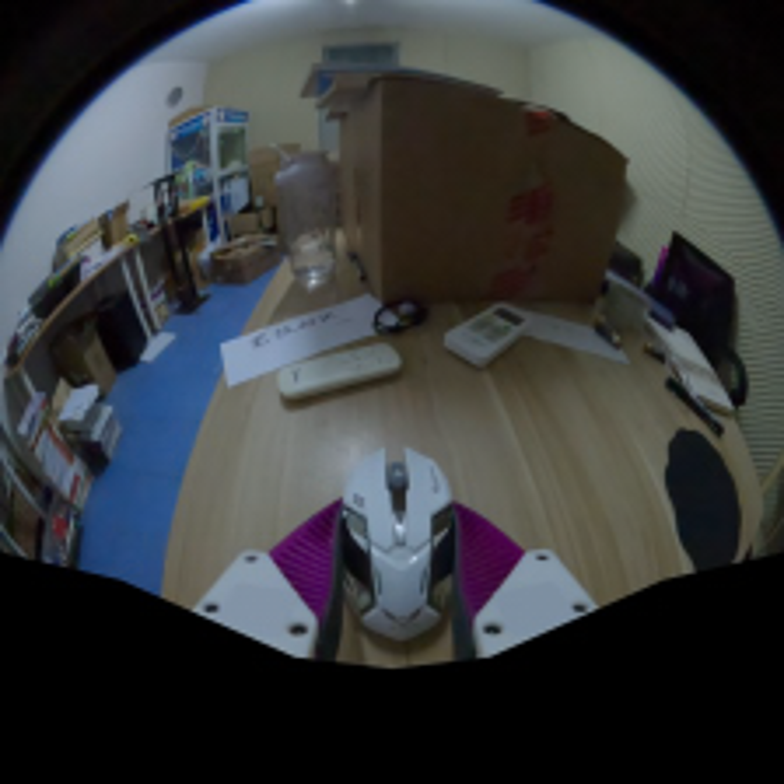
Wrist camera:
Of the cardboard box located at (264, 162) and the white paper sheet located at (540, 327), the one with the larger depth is the cardboard box.
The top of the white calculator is 20 millimeters above the table.
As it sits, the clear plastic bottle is 203 millimeters tall.
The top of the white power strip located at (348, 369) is 15 millimeters above the table.
